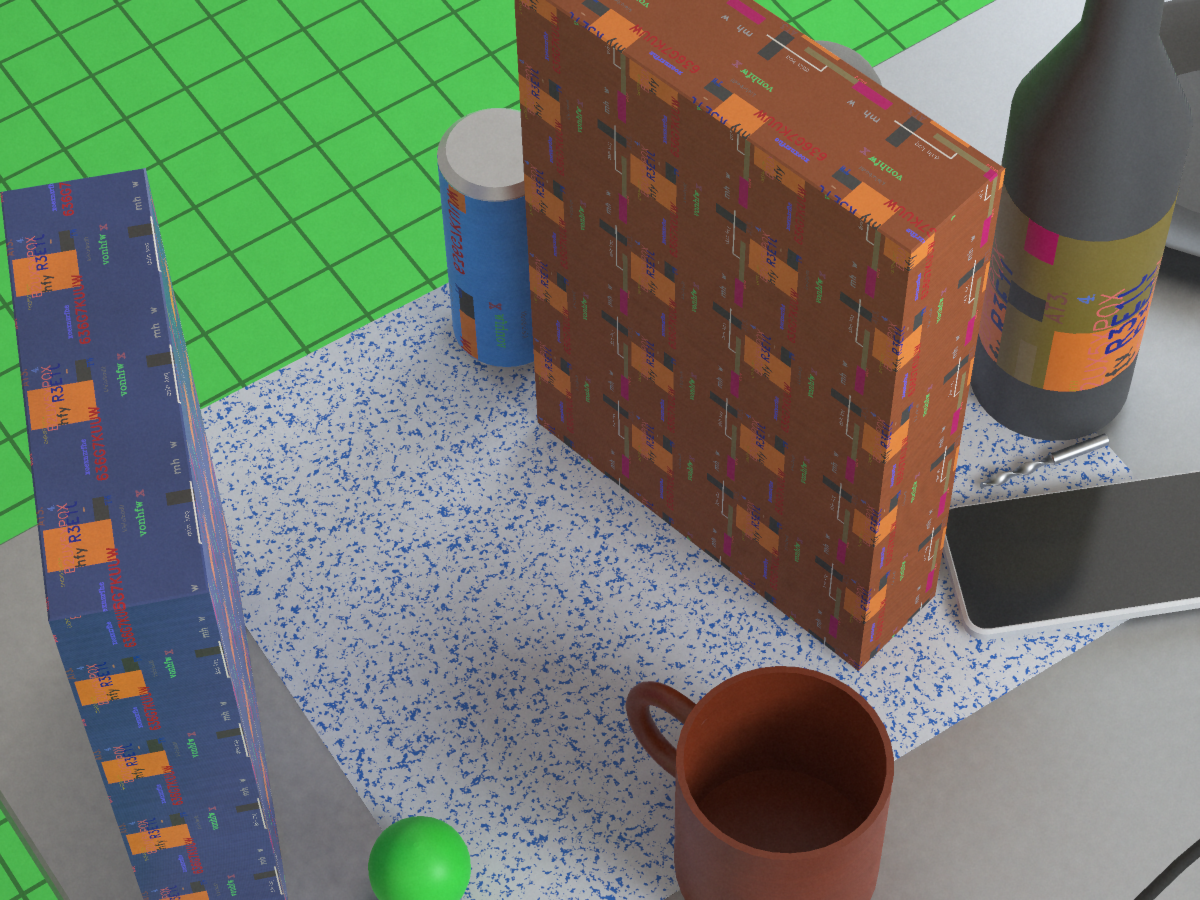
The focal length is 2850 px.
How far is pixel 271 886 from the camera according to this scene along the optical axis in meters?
1.148

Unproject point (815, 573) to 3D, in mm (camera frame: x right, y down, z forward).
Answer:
(93, 53, 1229)

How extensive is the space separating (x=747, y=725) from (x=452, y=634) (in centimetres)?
15.5

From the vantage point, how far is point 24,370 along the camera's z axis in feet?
3.317

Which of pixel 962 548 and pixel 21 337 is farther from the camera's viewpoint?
pixel 962 548

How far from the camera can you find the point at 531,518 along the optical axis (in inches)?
51.50

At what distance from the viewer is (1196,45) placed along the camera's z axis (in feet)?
4.762

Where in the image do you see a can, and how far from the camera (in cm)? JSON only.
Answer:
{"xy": [487, 236], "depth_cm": 126.8}

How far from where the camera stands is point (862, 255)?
1.035 meters

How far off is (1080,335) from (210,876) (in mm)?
446

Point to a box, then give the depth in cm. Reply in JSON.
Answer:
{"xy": [754, 295], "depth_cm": 111.1}

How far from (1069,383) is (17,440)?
1.016 metres

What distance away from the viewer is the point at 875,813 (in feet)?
3.687

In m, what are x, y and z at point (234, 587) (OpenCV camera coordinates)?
(-0.157, 0.059, 1.225)

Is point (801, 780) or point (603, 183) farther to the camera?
point (801, 780)

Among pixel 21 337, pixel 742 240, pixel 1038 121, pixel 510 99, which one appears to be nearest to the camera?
pixel 21 337

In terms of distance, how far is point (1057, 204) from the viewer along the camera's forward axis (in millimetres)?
1192

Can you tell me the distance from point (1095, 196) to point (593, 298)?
0.702ft

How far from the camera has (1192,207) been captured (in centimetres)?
140.0
